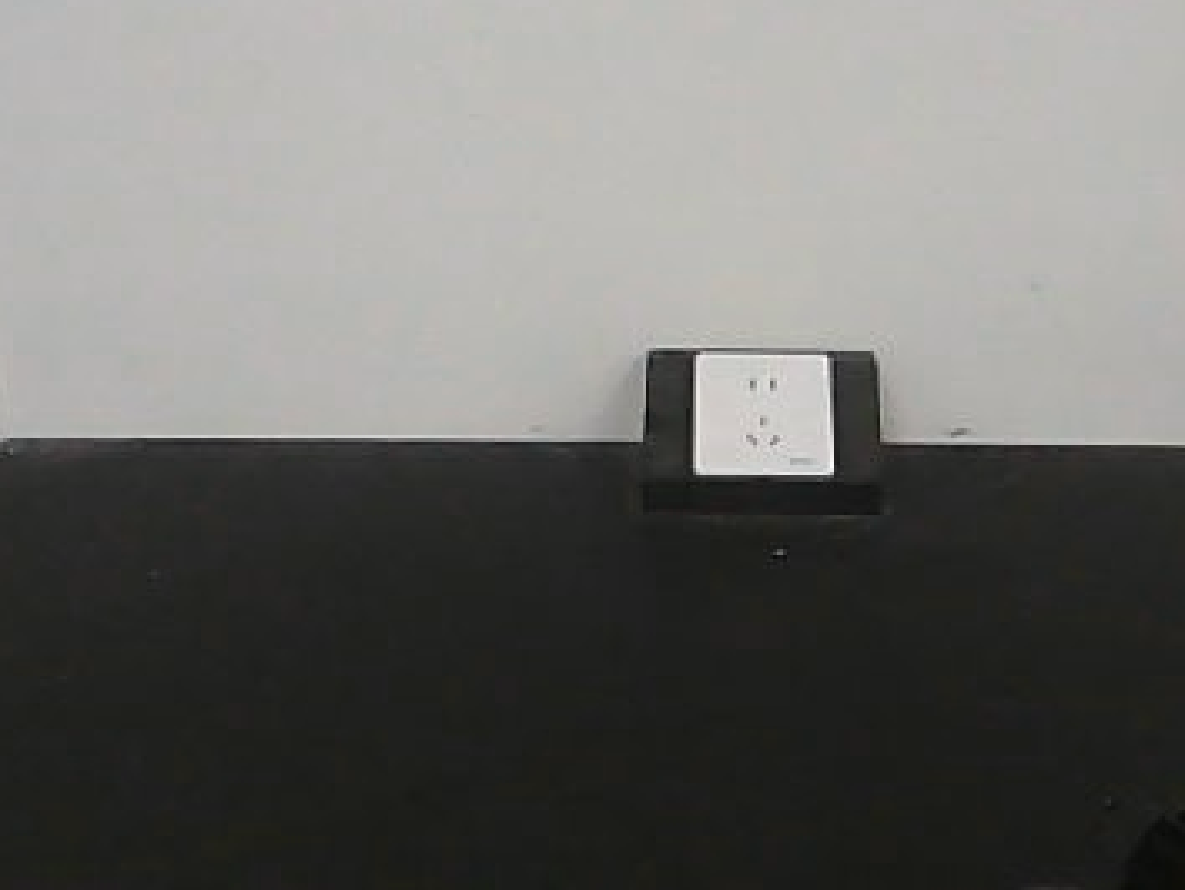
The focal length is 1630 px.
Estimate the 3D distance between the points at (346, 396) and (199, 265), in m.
0.12
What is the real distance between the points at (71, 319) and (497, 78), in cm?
33.0
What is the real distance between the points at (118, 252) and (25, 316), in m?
0.08
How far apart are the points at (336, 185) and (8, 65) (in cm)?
20.8
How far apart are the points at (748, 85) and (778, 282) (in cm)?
13.1
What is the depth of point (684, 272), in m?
1.04
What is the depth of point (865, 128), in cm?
98.9
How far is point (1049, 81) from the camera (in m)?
0.97
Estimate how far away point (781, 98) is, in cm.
98.6
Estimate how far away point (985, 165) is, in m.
1.00
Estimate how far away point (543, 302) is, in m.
1.04
